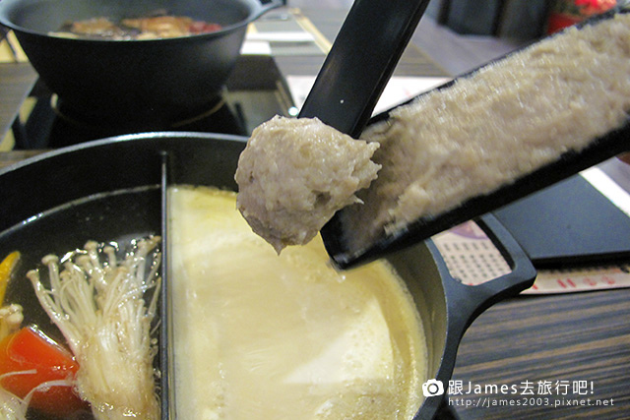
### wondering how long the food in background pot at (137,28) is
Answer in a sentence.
Lengthwise, the food in background pot at (137,28) comes in at around 6.7 in.

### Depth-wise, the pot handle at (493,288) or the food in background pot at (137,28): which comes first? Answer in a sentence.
Of the food in background pot at (137,28) and the pot handle at (493,288), the one nearer the lens is the pot handle.

